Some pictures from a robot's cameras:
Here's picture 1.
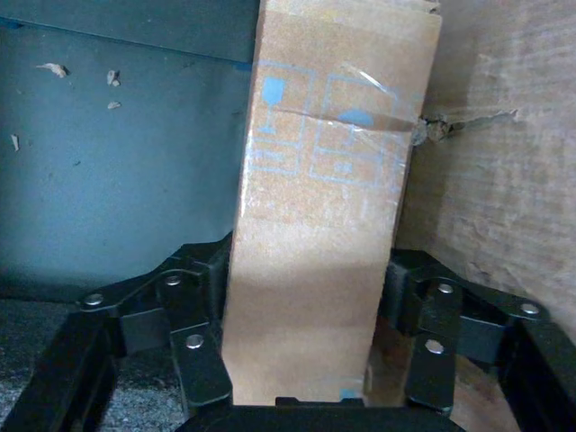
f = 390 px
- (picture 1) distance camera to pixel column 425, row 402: 3.0 inches
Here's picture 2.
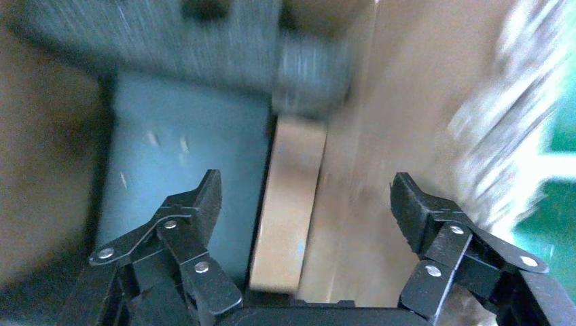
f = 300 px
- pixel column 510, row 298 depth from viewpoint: 3.5 inches
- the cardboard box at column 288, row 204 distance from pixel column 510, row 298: 9.2 inches
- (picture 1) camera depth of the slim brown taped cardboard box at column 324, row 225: 4.9 inches
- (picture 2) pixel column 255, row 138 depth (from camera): 13.4 inches
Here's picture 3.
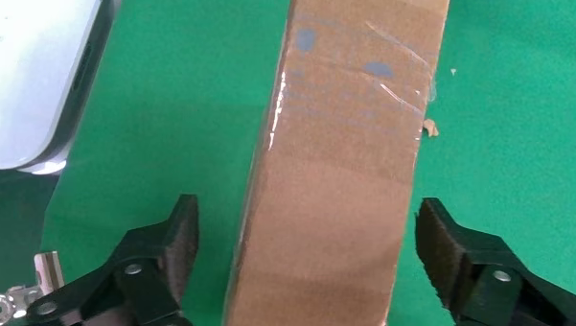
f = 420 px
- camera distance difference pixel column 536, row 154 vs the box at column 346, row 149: 9.6 inches
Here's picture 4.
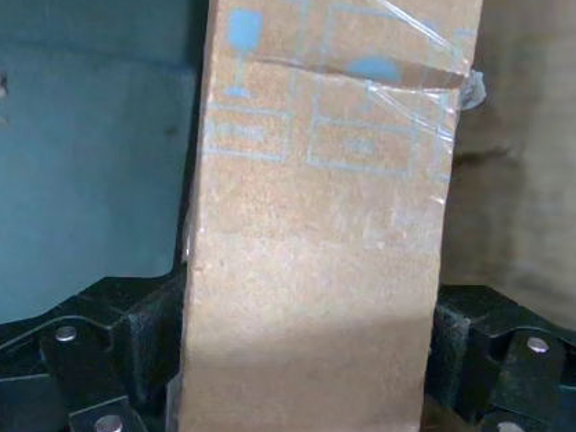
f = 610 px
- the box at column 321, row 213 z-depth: 4.8 inches
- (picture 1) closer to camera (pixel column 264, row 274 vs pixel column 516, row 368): pixel column 516, row 368
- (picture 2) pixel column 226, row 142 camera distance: 13.3 inches
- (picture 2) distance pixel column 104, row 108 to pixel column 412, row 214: 12.6 inches
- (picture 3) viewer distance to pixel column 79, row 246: 14.8 inches
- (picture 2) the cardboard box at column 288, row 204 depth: 12.3 inches
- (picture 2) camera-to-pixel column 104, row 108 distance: 12.2 inches
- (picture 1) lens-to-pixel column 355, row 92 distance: 4.7 inches
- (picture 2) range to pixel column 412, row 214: 5.0 inches
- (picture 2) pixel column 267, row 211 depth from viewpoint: 12.3 inches
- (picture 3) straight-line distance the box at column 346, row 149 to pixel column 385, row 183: 0.7 inches
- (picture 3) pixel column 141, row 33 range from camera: 15.5 inches
